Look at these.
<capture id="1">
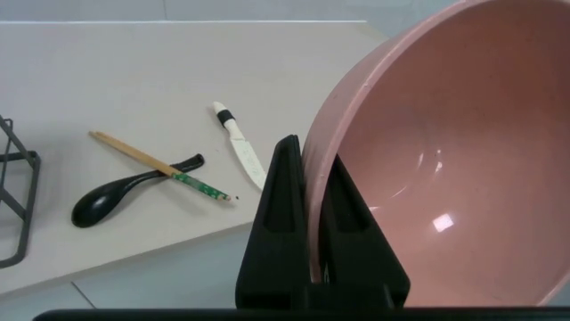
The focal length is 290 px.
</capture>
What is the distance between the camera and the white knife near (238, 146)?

17.4 inches

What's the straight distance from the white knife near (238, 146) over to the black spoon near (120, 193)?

6.7 inches

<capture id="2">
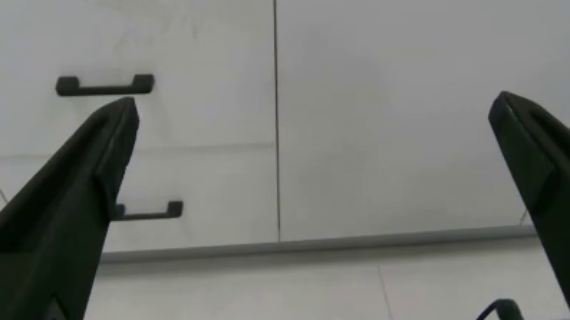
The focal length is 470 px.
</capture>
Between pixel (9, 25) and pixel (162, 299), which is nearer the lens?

pixel (9, 25)

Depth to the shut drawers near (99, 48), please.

19.1 inches

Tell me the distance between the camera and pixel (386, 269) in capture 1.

2.6 inches

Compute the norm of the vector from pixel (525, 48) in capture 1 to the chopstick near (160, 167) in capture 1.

14.3 inches

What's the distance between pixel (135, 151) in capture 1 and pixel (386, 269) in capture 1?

15.8 inches

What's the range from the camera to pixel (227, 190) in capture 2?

25.3 inches

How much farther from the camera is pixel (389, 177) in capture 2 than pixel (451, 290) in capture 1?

19.7 inches

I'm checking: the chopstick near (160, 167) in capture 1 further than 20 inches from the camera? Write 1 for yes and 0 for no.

0

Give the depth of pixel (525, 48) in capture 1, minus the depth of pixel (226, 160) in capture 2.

-19.0 inches

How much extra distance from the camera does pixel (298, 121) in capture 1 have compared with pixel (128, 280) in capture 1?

6.6 inches

